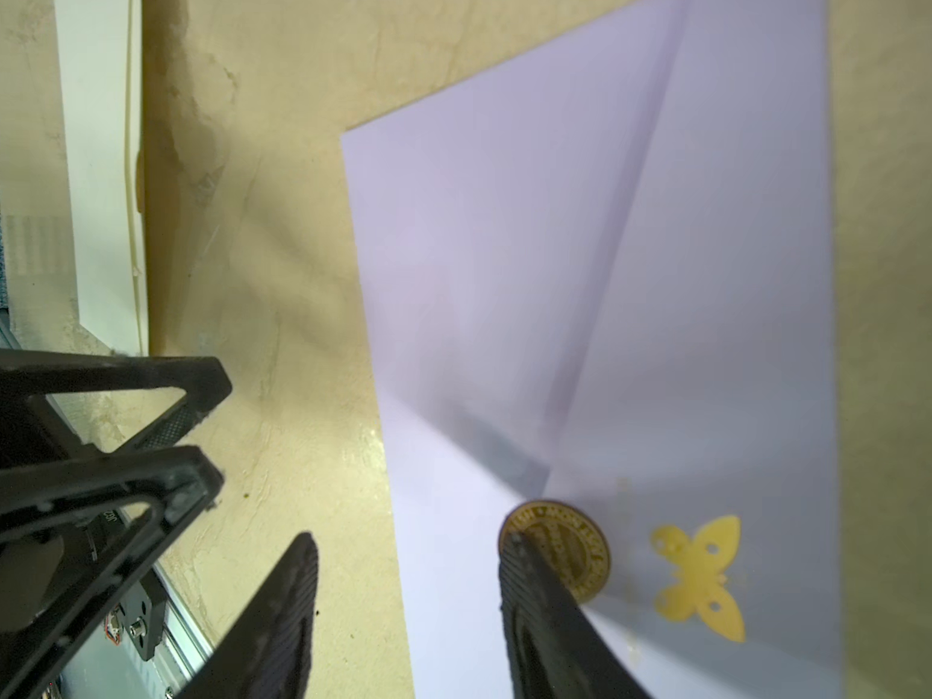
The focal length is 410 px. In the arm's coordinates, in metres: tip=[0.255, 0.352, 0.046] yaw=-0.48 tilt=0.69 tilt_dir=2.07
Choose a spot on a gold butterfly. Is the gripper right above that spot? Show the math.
Gold butterfly: at (702, 557)
Spot straight below the gripper: (472, 504)
Offset right in the picture ≈ 0.056 m
Offset up in the picture ≈ 0.005 m, after correcting for the viewing angle (in raw pixels, the point is below the landing spot)
Picture right, in the arm's axes = (cos(yaw), sin(yaw)) = (cos(-0.48), sin(-0.48)) = (0.887, -0.462)
Picture up, in the arm's axes = (-sin(yaw), cos(yaw)) = (0.462, 0.887)
Move = offset right · picture right + offset up · picture up = 0.056 · (0.887, -0.462) + 0.005 · (0.462, 0.887) = (0.052, -0.021) m
Goal = tip + move = (0.255, 0.352) + (0.052, -0.021) = (0.307, 0.331) m
Length of the move = √(0.052² + (-0.021)²) = 0.056 m
Lined up (within 0.02 m)? 0.056 ≥ 0.02, so no
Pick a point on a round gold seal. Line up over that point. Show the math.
Round gold seal: at (561, 531)
Spot straight below the gripper: (472, 504)
Offset right in the picture ≈ 0.026 m
Offset up in the picture ≈ 0.001 m
Picture right, in the arm's axes = (cos(yaw), sin(yaw)) = (cos(-0.48), sin(-0.48)) = (0.887, -0.462)
Picture up, in the arm's axes = (-sin(yaw), cos(yaw)) = (0.462, 0.887)
Move = offset right · picture right + offset up · picture up = 0.026 · (0.887, -0.462) + 0.001 · (0.462, 0.887) = (0.024, -0.011) m
Goal = tip + move = (0.255, 0.352) + (0.024, -0.011) = (0.279, 0.341) m
Length of the move = √(0.024² + (-0.011)²) = 0.026 m
Lined up before the move (within 0.02 m)? 0.026 ≥ 0.02, so no
